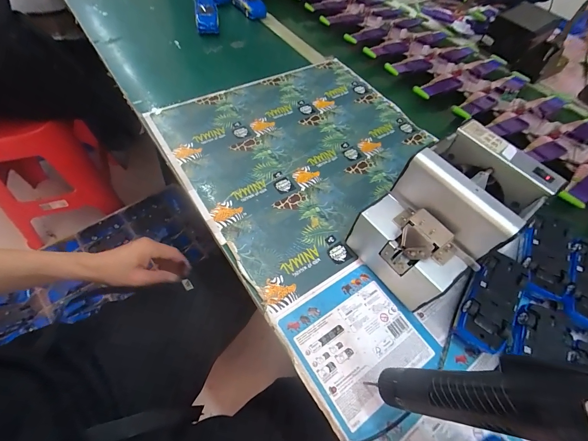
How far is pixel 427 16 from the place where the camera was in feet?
2.700

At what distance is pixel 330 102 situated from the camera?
0.588 metres

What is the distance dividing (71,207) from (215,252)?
0.564 meters

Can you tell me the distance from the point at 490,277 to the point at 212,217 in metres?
0.378

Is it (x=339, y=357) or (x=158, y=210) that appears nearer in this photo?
(x=339, y=357)

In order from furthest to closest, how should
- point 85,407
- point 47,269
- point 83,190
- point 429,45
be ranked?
point 83,190 > point 429,45 > point 47,269 > point 85,407

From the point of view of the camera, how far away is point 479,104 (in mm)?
599

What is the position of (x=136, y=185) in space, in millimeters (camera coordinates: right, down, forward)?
(-805, -181, 1441)

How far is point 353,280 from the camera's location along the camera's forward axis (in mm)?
379

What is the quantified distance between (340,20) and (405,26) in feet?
0.596

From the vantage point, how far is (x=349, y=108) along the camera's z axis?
58.5 centimetres

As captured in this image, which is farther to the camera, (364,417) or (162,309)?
(162,309)

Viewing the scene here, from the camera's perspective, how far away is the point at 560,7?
3.452 feet

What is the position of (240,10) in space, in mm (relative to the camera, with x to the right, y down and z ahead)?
(-153, -594, 799)

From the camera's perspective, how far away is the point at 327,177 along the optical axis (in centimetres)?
47.4

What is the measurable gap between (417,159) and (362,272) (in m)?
0.164

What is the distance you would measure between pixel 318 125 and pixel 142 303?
0.553 m

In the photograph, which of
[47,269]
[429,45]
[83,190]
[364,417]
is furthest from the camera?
[83,190]

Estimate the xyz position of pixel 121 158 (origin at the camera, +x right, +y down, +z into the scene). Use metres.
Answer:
(-0.853, -0.306, 1.395)

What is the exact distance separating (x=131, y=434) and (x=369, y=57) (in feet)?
2.855

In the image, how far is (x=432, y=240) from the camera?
302mm

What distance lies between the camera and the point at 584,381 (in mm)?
148

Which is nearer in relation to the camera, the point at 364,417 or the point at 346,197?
the point at 364,417
